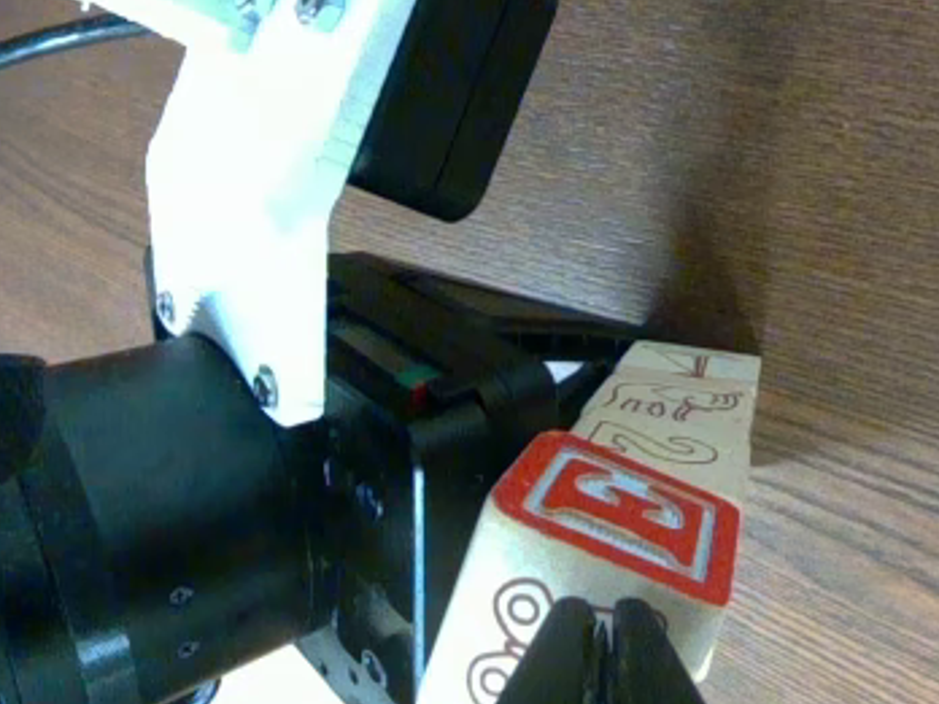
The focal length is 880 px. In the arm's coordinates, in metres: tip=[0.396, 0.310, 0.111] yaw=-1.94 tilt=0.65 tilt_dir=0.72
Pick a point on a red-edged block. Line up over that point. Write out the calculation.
Red-edged block: pixel (584, 494)
Spot straight below the gripper: (694, 570)
Offset right in the picture: about -0.017 m
Offset up in the picture: about 0.006 m
Picture right, in the arm's axes = (cos(yaw), sin(yaw)) = (cos(-1.94), sin(-1.94)) = (-0.361, -0.933)
Picture up, in the arm's axes = (-sin(yaw), cos(yaw)) = (0.933, -0.361)
Move = offset right * picture right + offset up * picture up = -0.017 * (-0.361, -0.933) + 0.006 * (0.933, -0.361) = (0.012, 0.014) m
Goal = tip + move = (0.396, 0.310) + (0.012, 0.014) = (0.408, 0.324) m
Length of the move = sqrt(0.012^2 + 0.014^2) = 0.018 m
Lined up before the move (within 0.02 m)? 0.018 < 0.02, so yes
